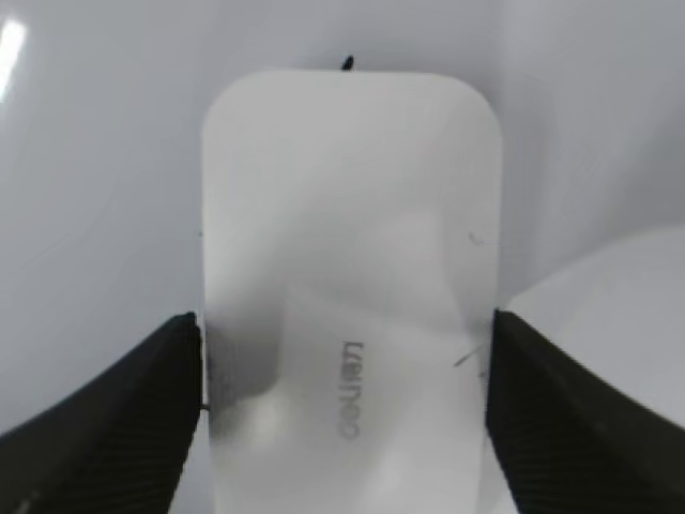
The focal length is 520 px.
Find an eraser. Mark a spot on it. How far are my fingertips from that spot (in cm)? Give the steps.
Where the fingertips would meet: pixel (340, 347), depth ≈ 12.1 cm
Eraser: pixel (348, 278), depth ≈ 10.8 cm
Forward = object depth - fingertip depth = 10.8 - 12.1 = -1.3 cm
Right of the fingertips ≈ 0.2 cm
Down from the fingertips ≈ -1.7 cm
Distance = √(forward² + right² + down²) = √((-1.3)² + 0.2² + (-1.7)²) = 2.1 cm
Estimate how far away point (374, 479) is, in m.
0.11
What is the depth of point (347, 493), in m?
0.11
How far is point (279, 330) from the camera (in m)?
0.11
